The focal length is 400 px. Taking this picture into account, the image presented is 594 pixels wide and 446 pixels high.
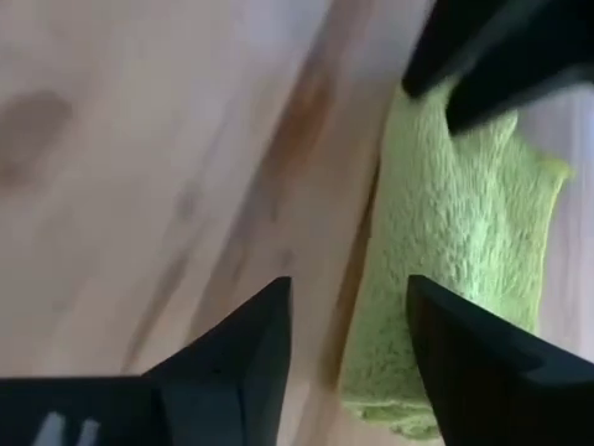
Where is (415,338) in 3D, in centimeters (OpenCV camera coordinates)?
(2.9, 2.8, 9.7)

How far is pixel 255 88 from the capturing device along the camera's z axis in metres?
0.154

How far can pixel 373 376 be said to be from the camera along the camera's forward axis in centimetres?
12.9

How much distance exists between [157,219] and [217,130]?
38mm

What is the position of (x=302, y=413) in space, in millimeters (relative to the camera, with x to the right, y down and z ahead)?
(2, 62, 130)

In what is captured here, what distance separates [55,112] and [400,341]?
0.425 ft

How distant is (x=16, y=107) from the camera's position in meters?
0.120

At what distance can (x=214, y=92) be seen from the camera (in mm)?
147

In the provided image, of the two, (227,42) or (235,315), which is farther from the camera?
(227,42)

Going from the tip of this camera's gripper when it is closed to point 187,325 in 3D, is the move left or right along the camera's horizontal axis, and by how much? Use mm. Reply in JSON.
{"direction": "left", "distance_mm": 49}

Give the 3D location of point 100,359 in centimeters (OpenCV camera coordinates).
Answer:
(-5.4, 3.8, 11.2)

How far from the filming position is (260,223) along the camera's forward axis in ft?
0.462

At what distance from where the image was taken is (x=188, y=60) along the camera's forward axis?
14.6 centimetres

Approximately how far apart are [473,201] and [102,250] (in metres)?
0.148

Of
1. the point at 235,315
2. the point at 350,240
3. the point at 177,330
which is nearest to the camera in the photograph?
the point at 235,315

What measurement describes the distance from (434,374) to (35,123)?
129mm

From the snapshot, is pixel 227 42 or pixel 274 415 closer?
pixel 274 415

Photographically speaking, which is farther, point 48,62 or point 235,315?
point 48,62

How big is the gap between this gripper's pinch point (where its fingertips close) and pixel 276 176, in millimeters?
58

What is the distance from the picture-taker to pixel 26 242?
0.113 meters

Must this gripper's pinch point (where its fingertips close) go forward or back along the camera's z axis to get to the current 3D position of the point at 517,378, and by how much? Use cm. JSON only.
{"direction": "back", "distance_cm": 5.2}

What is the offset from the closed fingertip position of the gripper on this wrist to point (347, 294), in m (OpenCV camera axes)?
(0.003, 0.007, 0.039)

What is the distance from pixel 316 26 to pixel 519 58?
0.279 ft

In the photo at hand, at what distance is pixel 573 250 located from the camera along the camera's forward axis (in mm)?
204

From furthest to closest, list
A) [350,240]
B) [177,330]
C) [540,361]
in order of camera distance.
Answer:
[350,240], [177,330], [540,361]

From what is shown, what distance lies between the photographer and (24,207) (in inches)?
4.52

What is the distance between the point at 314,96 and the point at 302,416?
0.119m
